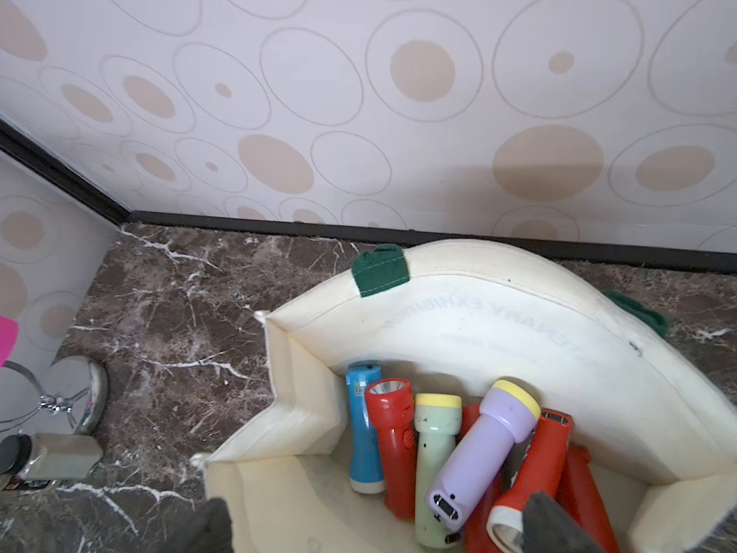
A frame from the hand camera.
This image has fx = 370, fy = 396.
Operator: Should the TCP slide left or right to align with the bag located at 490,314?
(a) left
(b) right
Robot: (b) right
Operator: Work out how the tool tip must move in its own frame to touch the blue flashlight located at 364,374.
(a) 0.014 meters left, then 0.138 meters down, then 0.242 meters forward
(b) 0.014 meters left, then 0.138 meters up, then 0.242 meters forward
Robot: (a) 0.014 meters left, then 0.138 meters down, then 0.242 meters forward
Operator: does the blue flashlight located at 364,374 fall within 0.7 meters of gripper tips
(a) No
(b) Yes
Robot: (b) Yes
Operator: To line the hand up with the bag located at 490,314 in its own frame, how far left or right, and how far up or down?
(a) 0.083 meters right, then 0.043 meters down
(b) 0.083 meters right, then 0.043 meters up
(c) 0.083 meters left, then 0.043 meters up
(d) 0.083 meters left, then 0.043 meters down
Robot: (a) 0.083 meters right, then 0.043 meters down
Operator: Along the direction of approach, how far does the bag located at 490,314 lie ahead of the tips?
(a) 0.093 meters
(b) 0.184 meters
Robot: (b) 0.184 meters
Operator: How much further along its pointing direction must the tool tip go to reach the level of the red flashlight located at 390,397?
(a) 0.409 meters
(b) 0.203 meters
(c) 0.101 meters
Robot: (b) 0.203 meters
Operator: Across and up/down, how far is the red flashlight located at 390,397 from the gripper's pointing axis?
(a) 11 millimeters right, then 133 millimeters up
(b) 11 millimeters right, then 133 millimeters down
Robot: (b) 11 millimeters right, then 133 millimeters down
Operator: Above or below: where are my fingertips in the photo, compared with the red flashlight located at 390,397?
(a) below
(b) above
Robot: (a) below
